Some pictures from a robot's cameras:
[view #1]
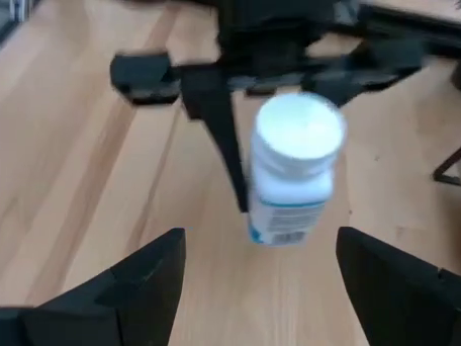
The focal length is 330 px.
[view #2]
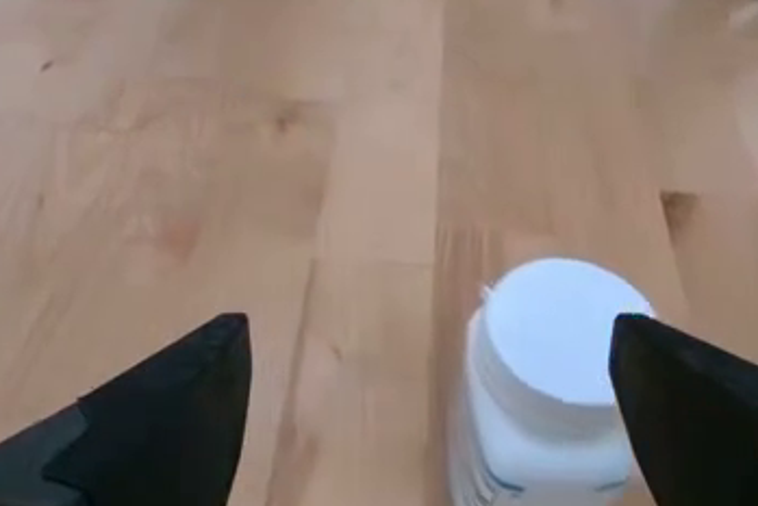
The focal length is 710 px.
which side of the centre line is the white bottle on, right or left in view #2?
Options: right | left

right

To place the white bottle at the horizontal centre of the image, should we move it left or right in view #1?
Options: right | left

left

